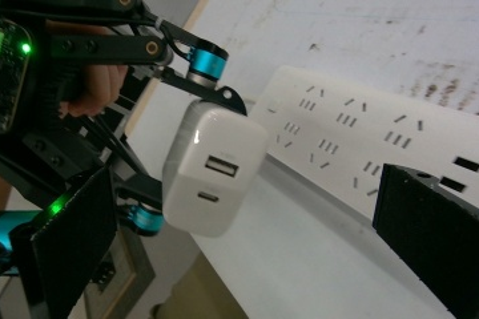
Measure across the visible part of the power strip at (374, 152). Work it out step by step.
True size ~ 8.9 cm
Endpoints: (359, 212), (389, 94)
Size in the image = sqrt((389 - 359)**2 + (212 - 94)**2) = 122 px
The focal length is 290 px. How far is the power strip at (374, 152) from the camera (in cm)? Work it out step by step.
Depth = focal length * true size / size in the image = 290 * 8.9 / 122 = 21.2 cm
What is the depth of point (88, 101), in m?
0.174
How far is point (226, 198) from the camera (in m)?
0.110
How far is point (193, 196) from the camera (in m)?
0.108
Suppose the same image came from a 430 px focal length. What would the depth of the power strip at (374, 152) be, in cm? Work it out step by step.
Depth = focal length * true size / size in the image = 430 * 8.9 / 122 = 31.4 cm
